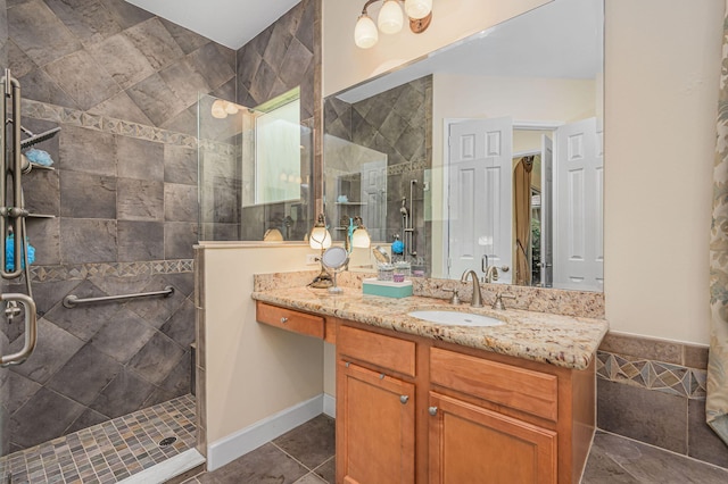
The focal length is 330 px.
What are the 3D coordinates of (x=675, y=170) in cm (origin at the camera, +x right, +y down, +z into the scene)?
(104, -24, 111)

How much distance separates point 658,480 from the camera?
3.15ft

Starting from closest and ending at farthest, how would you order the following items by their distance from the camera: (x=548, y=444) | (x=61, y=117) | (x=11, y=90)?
(x=548, y=444)
(x=11, y=90)
(x=61, y=117)

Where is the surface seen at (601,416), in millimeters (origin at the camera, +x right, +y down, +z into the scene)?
(873, 643, 1215)

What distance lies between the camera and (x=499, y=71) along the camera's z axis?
4.95ft

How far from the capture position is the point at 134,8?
233cm

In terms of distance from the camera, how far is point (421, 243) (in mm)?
1824

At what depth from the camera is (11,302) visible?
176 centimetres

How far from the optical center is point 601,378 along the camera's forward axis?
122 centimetres

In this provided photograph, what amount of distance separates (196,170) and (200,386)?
172 centimetres

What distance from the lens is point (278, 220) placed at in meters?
2.32

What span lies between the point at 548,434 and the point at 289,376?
1567 millimetres

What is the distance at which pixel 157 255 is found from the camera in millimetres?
2441

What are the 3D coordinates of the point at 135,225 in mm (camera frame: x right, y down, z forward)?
(-1623, -117, 2348)

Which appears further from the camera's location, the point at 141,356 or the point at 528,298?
the point at 141,356

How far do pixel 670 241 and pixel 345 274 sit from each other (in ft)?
5.29

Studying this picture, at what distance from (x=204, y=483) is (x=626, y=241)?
2.14m

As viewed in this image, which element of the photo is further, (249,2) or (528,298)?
(249,2)

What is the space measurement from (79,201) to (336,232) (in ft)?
5.43

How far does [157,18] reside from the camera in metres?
2.43

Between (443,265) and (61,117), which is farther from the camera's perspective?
(61,117)

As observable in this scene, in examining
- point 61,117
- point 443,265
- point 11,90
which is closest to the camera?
point 11,90

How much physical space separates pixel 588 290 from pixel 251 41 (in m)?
3.01
